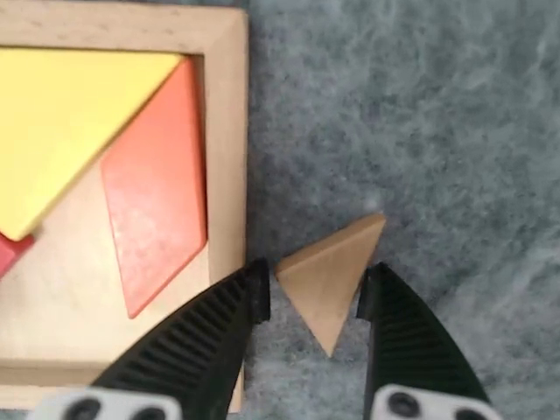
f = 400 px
* **the tray at (225, 130) camera range:** 10.3 cm
* **camera-to-small wooden triangle at (331, 268) distance:** 11.8 cm
* **the table at (437, 130) distance from viewpoint:** 10.8 cm
* **point (478, 246) distance from viewpoint:** 11.9 cm
* **Distance (the small wooden triangle at (331, 268), the tray at (225, 130)):** 5.1 cm
* **distance from camera to point (399, 390):** 7.5 cm
* **point (294, 369) ↔ the table at (437, 130) distance:** 9.1 cm
* **point (294, 369) camera depth:** 13.8 cm
